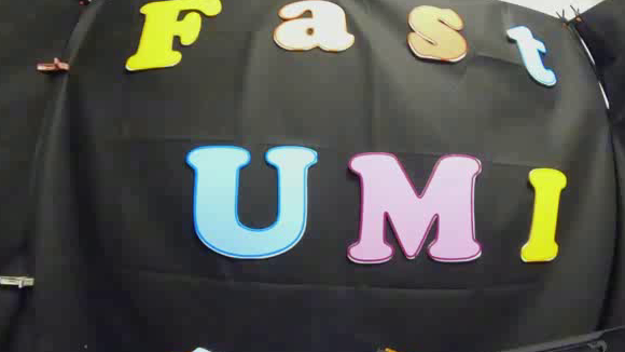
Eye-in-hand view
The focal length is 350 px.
Prompt: the depth at the point at 428,286? (Unit: millimeters)
Response: The camera's distance to the point at 428,286 comes out to 833 mm.

Prompt: How far off is the point at 55,351 from whoever took this picture? (Unit: millimeters)
Response: The range from the camera to the point at 55,351 is 643 mm.

Prompt: please estimate depth for the point at 494,317
(Unit: millimeters)
Response: From the viewpoint of this photo, the point at 494,317 is 822 mm away.

